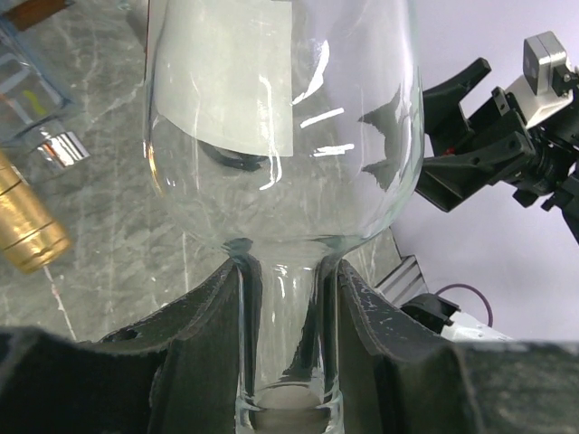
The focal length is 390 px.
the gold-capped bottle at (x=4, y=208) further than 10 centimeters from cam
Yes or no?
Yes.
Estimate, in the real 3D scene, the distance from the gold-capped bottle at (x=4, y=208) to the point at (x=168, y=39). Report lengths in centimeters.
13.4 centimeters.
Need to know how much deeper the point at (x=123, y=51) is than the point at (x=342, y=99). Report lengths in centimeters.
32.3 centimeters.
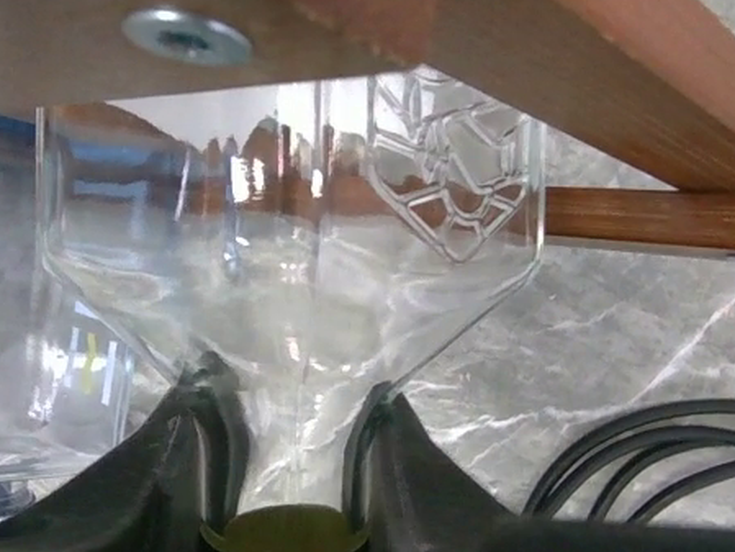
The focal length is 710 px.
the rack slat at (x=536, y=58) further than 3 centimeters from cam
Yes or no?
Yes.
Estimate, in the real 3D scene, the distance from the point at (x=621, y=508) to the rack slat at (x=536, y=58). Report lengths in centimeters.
25.0 centimeters.
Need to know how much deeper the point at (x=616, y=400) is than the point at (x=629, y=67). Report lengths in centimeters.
21.3 centimeters.
